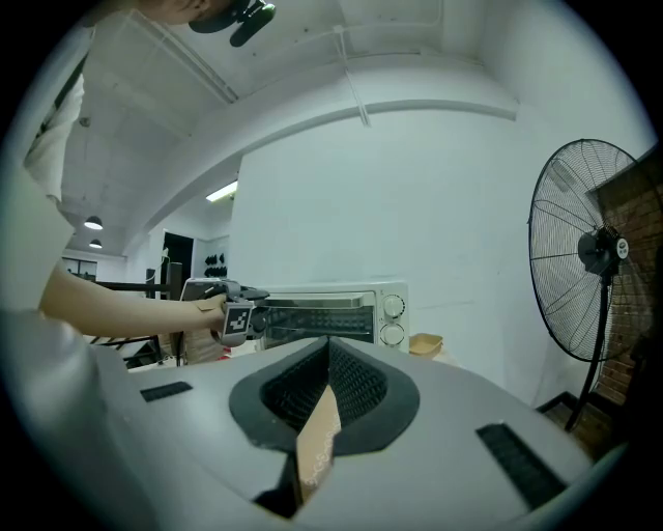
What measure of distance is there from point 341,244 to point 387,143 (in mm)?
636

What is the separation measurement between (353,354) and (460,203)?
85.6 centimetres

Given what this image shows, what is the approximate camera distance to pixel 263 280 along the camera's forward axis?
0.842 meters

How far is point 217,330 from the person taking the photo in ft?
0.676

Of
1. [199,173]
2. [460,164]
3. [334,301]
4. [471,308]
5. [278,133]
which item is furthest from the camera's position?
[199,173]

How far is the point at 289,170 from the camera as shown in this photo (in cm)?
88.3

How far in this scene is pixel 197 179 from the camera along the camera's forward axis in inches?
48.30

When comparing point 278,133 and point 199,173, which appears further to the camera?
point 199,173

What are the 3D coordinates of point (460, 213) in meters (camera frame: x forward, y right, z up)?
(0.598, 0.604, 0.222)

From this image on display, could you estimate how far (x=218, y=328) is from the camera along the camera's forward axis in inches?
8.07

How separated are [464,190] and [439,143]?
0.313m

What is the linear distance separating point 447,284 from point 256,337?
72.9 cm

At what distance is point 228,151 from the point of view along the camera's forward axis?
1.074 metres

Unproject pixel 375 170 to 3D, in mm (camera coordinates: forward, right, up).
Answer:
(732, 225, 466)

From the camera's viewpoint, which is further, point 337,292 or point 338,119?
point 338,119

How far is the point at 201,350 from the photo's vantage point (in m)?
1.725

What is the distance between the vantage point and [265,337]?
1.347ft
